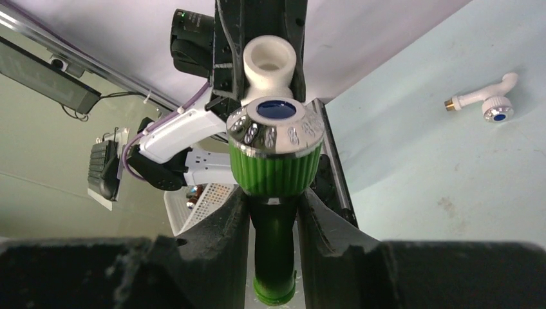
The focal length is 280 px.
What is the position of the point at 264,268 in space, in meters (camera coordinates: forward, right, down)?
(0.125, -0.005, 0.051)

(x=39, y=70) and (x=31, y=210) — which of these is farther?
(x=31, y=210)

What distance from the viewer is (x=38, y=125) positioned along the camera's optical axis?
1.022m

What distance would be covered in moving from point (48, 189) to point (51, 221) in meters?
0.349

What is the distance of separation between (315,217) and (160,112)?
2.644 feet

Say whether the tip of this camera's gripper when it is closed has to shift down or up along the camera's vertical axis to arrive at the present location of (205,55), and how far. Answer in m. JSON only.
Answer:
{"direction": "up", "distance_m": 0.133}

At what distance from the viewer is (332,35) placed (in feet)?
2.238

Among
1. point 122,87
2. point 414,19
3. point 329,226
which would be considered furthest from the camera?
point 122,87

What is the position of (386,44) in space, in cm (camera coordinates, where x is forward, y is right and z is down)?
(70.9, 28.6, -28.5)

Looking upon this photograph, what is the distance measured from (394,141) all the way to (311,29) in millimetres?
330

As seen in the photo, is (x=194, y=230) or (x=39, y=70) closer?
(x=194, y=230)

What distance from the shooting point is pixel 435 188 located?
483mm

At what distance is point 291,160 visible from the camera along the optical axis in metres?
0.097

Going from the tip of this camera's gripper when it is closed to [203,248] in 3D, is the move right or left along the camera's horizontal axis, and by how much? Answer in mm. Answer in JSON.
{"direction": "left", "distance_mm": 17}

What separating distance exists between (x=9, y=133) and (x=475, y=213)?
1477 mm

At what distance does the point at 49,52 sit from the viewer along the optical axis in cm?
64.1

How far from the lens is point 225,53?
23.9 centimetres

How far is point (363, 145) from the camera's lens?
0.638 m

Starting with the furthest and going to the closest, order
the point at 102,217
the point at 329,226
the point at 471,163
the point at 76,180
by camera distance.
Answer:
the point at 102,217
the point at 76,180
the point at 471,163
the point at 329,226

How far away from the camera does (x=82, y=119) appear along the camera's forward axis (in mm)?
869

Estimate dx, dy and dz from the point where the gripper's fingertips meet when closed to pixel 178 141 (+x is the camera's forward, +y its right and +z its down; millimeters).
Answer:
(306, -158, -40)

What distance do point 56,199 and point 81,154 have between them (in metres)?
0.466

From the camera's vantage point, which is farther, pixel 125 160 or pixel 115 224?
pixel 115 224

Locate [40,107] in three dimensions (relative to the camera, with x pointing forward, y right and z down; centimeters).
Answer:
(95.4, -81.9, -16.6)

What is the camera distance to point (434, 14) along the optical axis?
0.654 meters

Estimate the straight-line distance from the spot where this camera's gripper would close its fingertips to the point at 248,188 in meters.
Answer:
0.042

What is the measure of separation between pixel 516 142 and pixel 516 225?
13.0 cm
